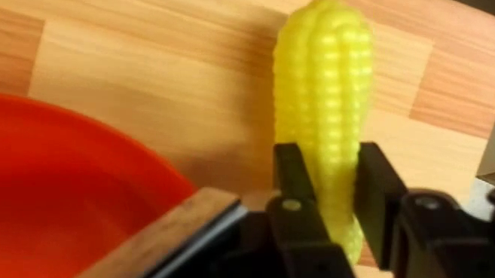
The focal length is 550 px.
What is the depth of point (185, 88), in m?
0.181
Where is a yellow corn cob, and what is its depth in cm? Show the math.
Pixel: (322, 51)
Endpoints: (275, 127), (359, 131)
Size in the image = √((359 − 275)² + (131 − 127)²) = 84 px
True size ≈ 2.6 cm
Depth = focal length × true size ÷ size in the image = 550 × 2.6 ÷ 84 = 17.0 cm
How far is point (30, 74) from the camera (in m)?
0.166
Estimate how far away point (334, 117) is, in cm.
16.4
